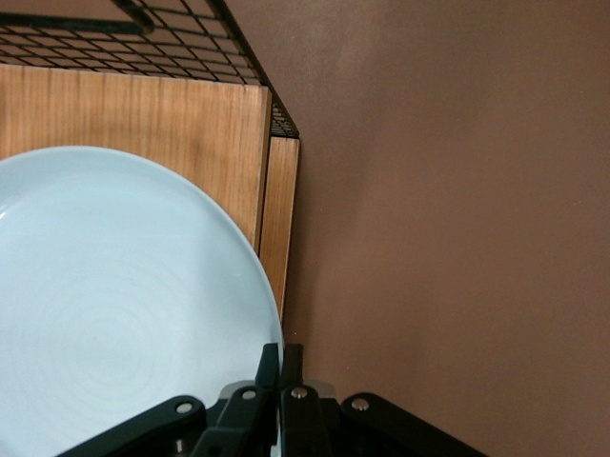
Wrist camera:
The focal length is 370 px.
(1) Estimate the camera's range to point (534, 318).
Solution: 317 millimeters
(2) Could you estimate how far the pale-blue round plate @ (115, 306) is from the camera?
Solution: 164 millimeters
